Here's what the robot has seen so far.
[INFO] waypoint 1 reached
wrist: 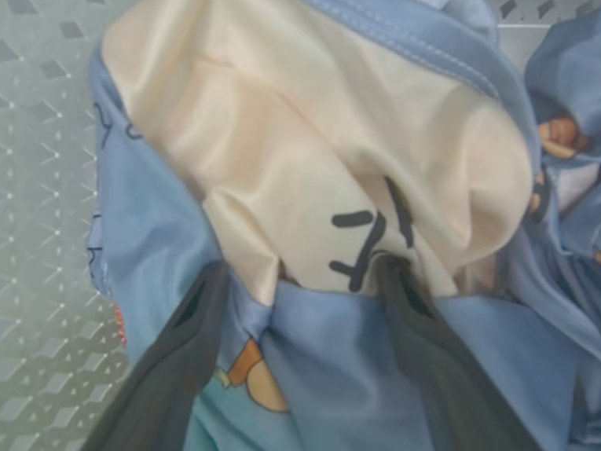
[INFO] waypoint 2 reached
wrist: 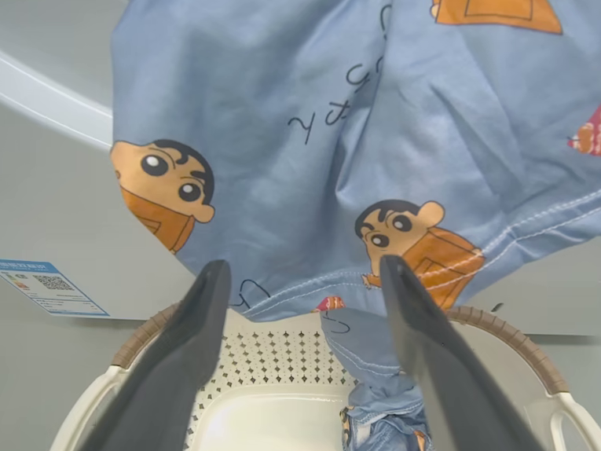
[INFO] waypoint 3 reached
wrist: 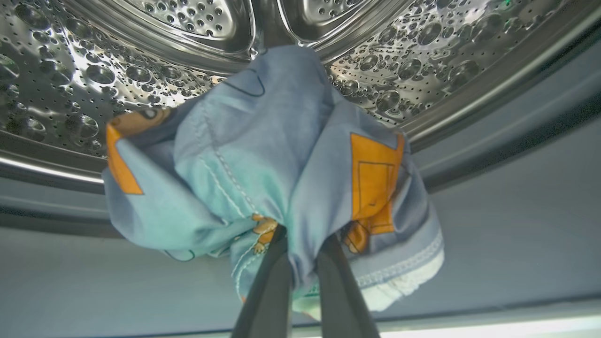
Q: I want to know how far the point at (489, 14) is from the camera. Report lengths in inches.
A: 8.3 inches.
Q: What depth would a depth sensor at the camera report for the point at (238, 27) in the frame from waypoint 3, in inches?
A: Approximately 12.1 inches.
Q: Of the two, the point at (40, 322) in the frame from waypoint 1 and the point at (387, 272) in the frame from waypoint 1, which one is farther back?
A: It's the point at (40, 322) in the frame from waypoint 1.
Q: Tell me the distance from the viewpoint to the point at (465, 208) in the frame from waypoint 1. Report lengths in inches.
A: 4.3 inches from the camera.
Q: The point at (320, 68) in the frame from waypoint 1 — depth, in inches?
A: Estimated at 3.8 inches.
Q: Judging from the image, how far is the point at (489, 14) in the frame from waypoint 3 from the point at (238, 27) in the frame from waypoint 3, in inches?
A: It's about 11.2 inches.
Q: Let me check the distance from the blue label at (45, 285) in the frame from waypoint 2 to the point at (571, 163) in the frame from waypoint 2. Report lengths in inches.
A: Roughly 14.8 inches in a straight line.
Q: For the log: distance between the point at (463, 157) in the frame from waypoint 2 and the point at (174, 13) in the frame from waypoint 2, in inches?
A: Roughly 4.1 inches in a straight line.
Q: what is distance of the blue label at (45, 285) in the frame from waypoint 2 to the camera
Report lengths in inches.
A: Approximately 12.9 inches.
